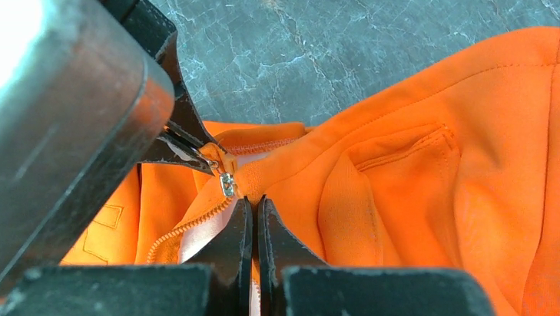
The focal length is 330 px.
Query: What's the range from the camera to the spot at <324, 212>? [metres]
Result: 0.183 m
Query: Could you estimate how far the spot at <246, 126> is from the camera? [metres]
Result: 0.263 m
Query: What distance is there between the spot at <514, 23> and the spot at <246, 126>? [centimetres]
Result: 23.6 cm
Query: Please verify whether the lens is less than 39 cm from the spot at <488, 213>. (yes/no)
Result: yes
